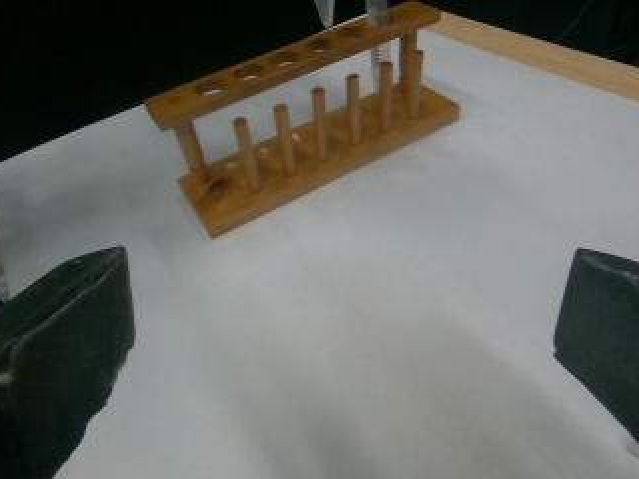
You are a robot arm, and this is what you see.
Which is farther out, the wooden rack at pixel (316,114) or the matte white sheet at pixel (396,300)?
a. the wooden rack
b. the matte white sheet
a
What depth does the camera see the spot at pixel (252,178) at?
a. 314 mm
b. 682 mm
c. 145 mm
a
Of the spot at pixel (190,290) and the spot at pixel (102,294), which sits deeper in the scene?
a. the spot at pixel (102,294)
b. the spot at pixel (190,290)
b
Give me the depth of the spot at pixel (636,324).
a. 116 mm
b. 73 mm
c. 184 mm
d. 46 mm
b
